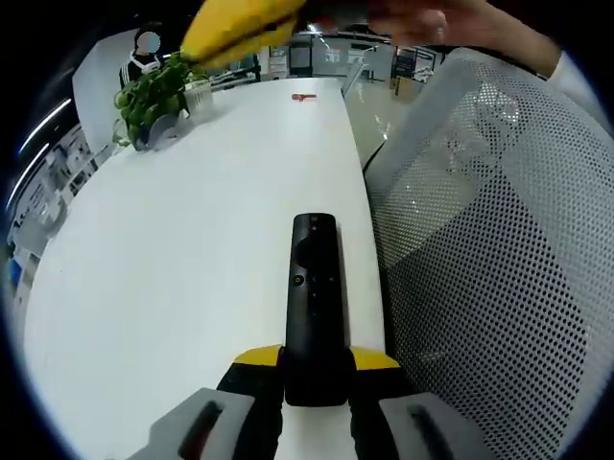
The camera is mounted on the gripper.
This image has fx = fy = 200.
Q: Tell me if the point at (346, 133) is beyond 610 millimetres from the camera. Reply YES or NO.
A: NO
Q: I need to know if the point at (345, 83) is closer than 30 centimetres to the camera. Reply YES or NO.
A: NO
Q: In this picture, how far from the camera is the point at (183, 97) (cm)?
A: ~36.5 centimetres
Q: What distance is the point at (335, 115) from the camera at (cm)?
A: ~41.1 centimetres
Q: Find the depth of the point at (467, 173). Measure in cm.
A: ~12.2 centimetres
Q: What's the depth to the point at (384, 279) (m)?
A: ~0.196 metres
